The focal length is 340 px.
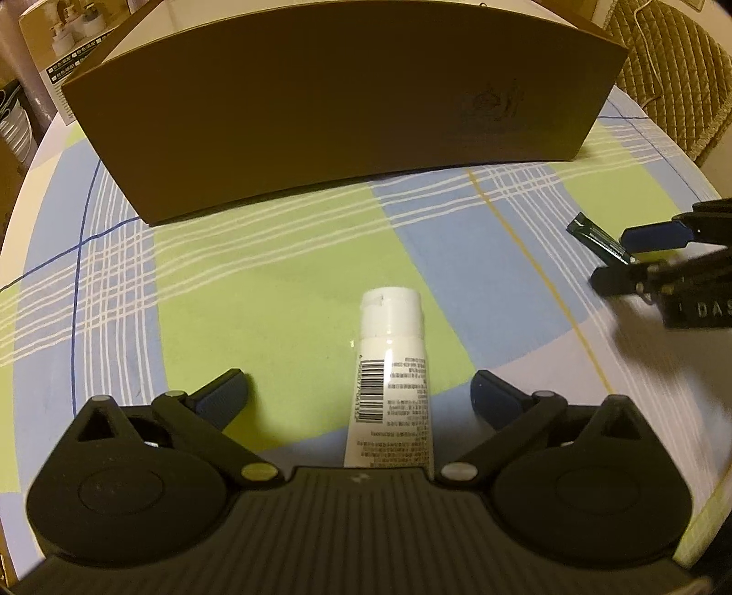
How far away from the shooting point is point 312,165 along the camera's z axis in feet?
0.628

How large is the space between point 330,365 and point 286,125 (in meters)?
0.124

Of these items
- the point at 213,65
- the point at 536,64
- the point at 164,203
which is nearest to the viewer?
the point at 213,65

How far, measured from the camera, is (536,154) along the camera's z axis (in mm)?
220

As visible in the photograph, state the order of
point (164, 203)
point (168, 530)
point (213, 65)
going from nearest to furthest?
1. point (168, 530)
2. point (213, 65)
3. point (164, 203)

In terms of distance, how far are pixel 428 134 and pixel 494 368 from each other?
0.457 feet

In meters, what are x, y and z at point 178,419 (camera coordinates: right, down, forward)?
(-0.049, 0.035, 0.077)

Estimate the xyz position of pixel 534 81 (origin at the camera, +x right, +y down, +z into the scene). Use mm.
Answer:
(105, -126, 157)

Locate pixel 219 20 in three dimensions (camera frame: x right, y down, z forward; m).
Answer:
(-0.059, -0.112, 0.099)

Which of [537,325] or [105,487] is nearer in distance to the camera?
[105,487]

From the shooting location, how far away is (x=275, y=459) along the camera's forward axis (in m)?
0.136

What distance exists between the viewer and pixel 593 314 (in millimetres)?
168

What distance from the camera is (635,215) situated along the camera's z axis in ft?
0.687

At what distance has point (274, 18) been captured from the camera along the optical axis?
10.6cm

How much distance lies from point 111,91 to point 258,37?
0.245 ft

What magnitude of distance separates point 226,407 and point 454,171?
200 mm

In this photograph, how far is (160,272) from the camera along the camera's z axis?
0.182 metres

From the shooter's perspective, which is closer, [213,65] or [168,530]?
[168,530]

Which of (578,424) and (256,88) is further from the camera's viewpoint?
(256,88)

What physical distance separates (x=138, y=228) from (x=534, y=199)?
0.277 metres

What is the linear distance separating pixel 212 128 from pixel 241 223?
6.5 cm

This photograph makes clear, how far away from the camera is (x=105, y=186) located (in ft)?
0.711

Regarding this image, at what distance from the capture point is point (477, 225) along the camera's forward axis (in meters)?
0.199
